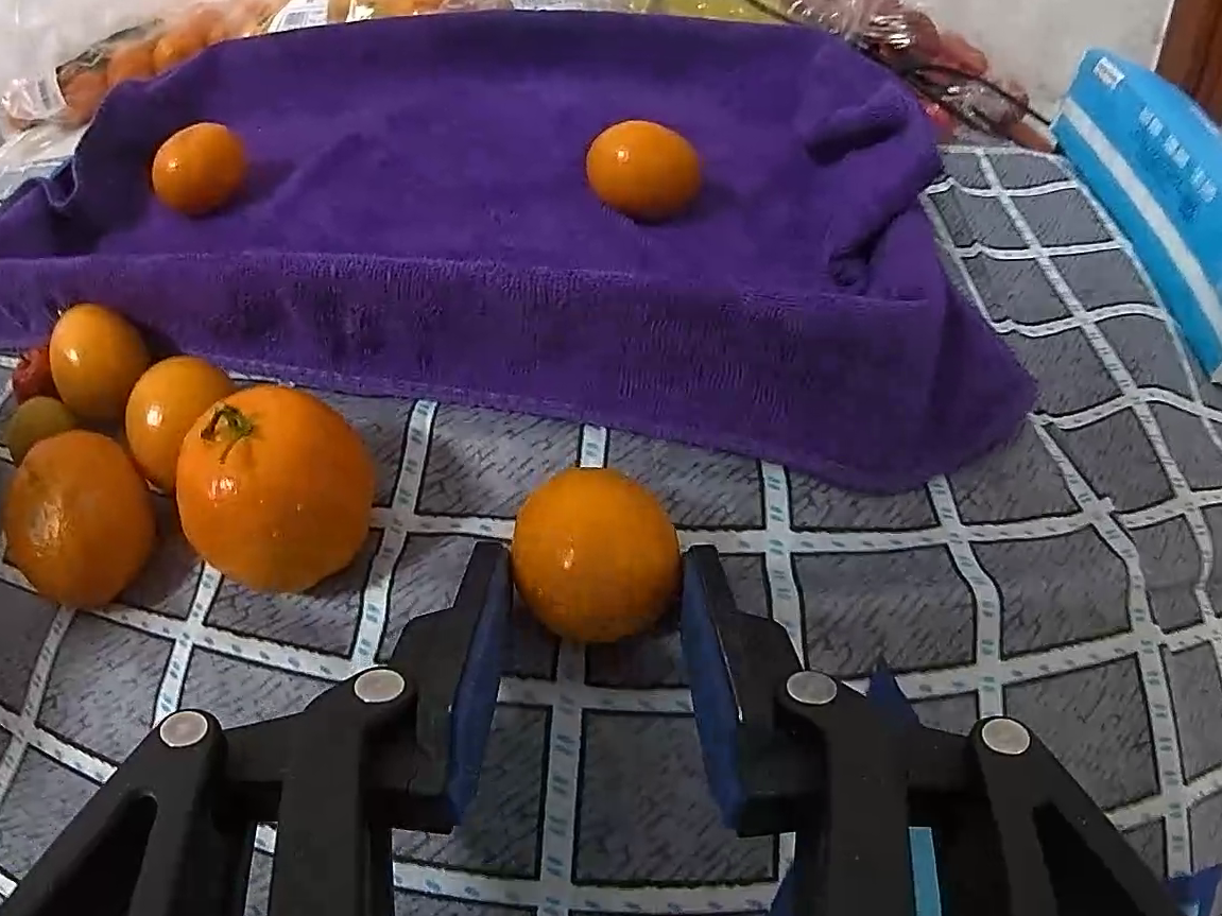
[request] How far is the small orange from me, looking through this camera? No need to be exact.
[reply] approximately 105 millimeters
[request] Please determine how far apart the purple towel at x=455, y=271 and the small orange at x=596, y=579 are. No need to be exact.
[reply] approximately 75 millimeters
[request] Could a parallel gripper set to 40 millimeters close around the small orange? True or false?
[reply] true
